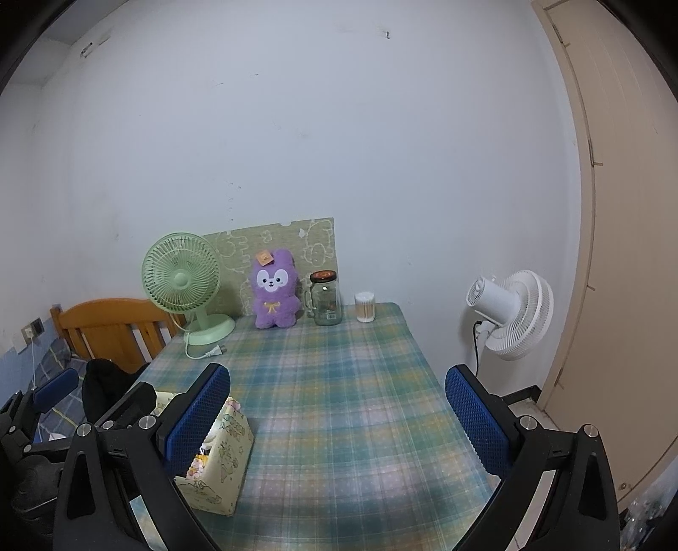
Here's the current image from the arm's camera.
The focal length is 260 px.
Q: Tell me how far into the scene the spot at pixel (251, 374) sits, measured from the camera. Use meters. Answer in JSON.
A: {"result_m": 0.544}
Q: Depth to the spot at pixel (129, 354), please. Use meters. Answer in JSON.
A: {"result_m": 0.854}
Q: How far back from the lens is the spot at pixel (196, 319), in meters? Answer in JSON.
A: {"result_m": 0.774}
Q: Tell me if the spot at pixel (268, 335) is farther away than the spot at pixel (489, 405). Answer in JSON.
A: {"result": true}
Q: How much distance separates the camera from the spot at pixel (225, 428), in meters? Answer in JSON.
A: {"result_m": 0.286}
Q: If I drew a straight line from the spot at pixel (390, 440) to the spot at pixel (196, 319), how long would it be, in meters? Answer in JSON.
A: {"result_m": 0.703}
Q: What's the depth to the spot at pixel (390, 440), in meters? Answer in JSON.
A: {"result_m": 0.354}
